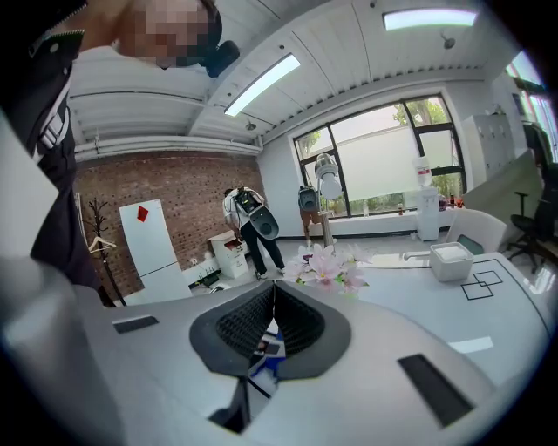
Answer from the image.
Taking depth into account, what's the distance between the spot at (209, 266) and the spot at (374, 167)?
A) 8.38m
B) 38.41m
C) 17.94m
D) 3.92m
D
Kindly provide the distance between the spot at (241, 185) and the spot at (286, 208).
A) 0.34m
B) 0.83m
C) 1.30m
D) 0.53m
C
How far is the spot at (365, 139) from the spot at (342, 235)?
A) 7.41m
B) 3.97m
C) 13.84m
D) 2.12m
D
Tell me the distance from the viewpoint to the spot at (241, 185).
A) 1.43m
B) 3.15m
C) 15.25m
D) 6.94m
B
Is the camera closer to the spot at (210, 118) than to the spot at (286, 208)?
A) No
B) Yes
B
